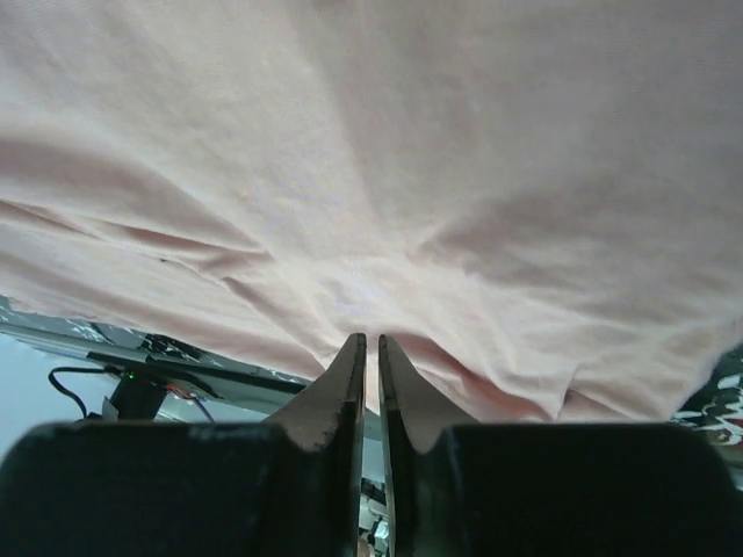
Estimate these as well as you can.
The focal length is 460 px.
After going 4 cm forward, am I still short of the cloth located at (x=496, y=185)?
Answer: No
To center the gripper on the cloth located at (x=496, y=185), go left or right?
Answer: Right
